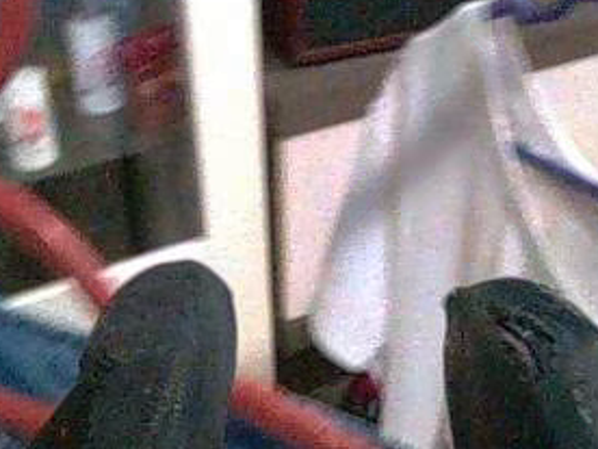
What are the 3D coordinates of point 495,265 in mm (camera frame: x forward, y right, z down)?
(408, 89, 19)

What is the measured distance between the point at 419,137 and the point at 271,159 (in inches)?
17.81

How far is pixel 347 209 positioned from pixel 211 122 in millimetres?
364

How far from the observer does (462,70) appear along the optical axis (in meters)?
0.408

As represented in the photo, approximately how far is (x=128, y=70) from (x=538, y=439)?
79.3 cm

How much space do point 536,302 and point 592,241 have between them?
0.303 m

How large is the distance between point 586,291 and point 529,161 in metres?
0.060

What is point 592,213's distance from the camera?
0.369 meters

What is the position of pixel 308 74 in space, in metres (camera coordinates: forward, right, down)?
(0.892, 0.009, -0.149)

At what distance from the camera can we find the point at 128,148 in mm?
847

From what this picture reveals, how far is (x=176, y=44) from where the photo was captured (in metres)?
0.796

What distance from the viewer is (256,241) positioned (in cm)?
89.7

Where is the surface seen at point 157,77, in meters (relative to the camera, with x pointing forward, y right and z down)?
(0.819, -0.131, -0.135)

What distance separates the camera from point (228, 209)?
87.1cm

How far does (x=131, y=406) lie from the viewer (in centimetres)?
7.1

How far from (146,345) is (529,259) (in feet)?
1.073

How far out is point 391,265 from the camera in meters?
0.473

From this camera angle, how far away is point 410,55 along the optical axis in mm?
434
